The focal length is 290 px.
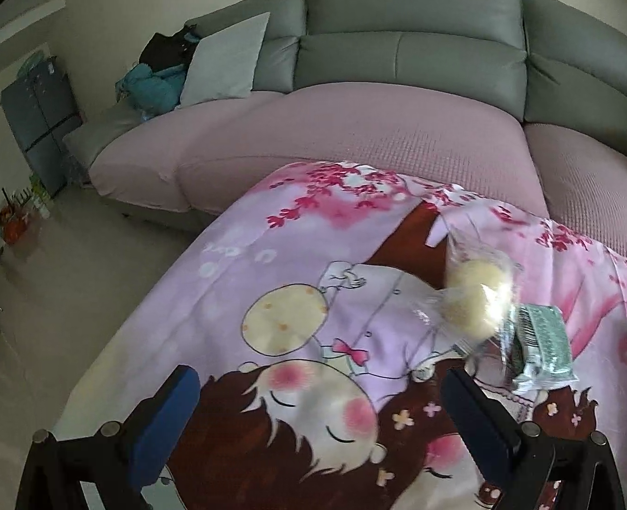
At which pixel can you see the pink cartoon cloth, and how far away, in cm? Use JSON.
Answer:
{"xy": [300, 292], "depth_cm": 22.7}

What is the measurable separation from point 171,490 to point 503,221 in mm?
388

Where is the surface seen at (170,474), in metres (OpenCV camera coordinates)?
(-0.100, 0.145, 0.133)

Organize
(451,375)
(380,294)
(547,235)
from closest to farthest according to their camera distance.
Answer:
1. (451,375)
2. (380,294)
3. (547,235)

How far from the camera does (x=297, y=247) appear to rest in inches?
10.51

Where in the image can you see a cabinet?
(40, 129)

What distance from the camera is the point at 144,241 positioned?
1.241m

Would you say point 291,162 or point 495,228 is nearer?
point 495,228

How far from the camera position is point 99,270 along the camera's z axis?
118.6 cm

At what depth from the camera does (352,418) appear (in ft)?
0.529

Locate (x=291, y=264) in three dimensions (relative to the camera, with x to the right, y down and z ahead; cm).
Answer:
(-1.9, 0.8, 25.1)

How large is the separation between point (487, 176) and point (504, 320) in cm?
28.5

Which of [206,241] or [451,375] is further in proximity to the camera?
[206,241]

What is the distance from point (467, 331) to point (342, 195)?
20.7 centimetres

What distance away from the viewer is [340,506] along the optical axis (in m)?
0.121

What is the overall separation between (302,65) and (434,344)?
1047 mm

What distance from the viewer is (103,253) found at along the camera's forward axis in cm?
127.1

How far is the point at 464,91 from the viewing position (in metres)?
0.654

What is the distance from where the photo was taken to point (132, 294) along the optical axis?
1028 millimetres

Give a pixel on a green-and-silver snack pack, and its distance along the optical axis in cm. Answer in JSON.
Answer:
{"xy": [542, 344], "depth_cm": 14.5}
